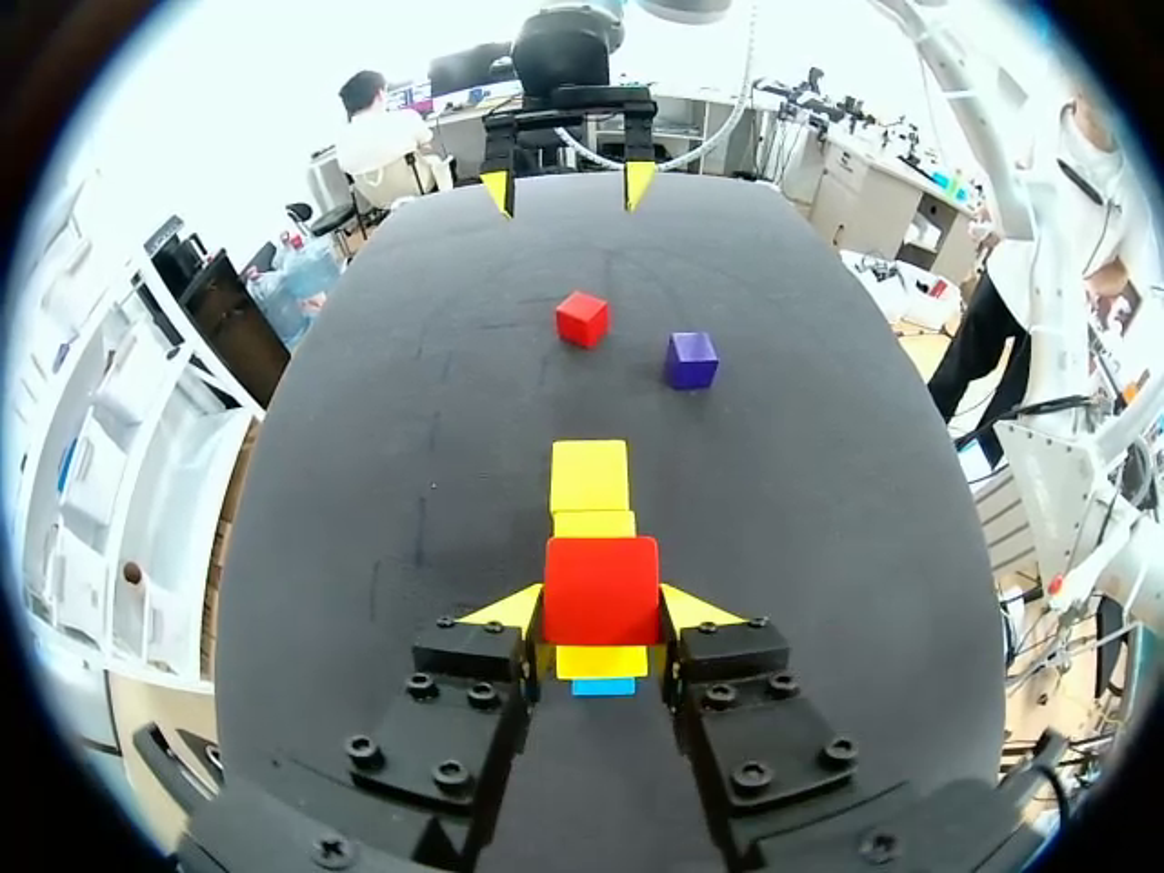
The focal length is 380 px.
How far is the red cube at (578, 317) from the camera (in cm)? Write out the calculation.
Physical size ≈ 4.3 cm
Endpoints: (558, 311), (608, 328)
Size in pixels = sqrt((608 - 558)^2 + (328 - 311)^2) = 53 px
Distance from the camera = focal length * physical size / size in pixels = 380 * 4.3 / 53 = 30.8 cm
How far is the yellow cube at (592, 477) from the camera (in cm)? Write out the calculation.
Physical size ≈ 3.0 cm
Endpoints: (551, 477), (628, 477)
Size in pixels = 628 - 551 = 77 px
Distance from the camera = focal length * physical size / size in pixels = 380 * 3.0 / 77 = 14.8 cm
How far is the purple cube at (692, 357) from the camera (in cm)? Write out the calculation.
Physical size ≈ 4.1 cm
Endpoints: (692, 333), (692, 388)
Size in pixels = 388 - 333 = 55 px
Distance from the camera = focal length * physical size / size in pixels = 380 * 4.1 / 55 = 28.3 cm
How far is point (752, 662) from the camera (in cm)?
6.7
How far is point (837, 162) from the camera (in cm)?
121.2
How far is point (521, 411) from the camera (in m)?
0.277
